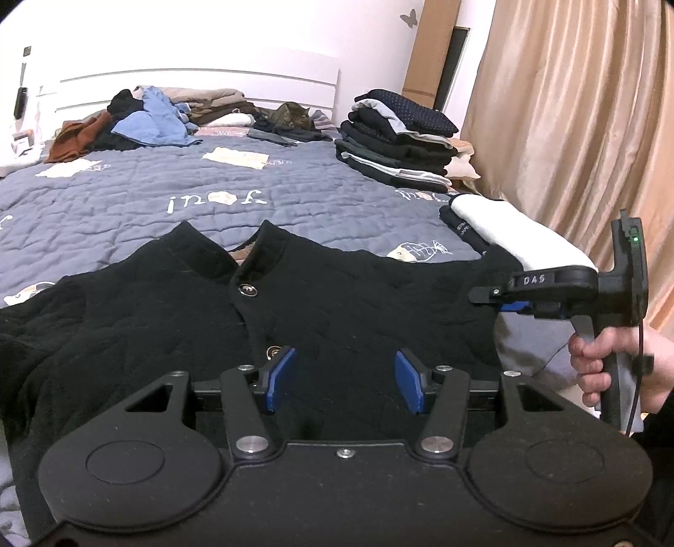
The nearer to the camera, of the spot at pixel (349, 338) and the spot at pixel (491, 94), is the spot at pixel (349, 338).
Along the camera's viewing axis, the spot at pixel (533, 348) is three hundred sixty-three millimetres out.
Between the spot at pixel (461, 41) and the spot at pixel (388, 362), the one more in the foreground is the spot at pixel (388, 362).
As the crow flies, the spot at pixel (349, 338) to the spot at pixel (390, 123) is seven hundred eighty-nine millimetres.
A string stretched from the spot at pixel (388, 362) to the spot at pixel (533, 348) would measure two hundred thirty-six millimetres.
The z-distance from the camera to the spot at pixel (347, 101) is one thousand eight hundred fifty-four millimetres.
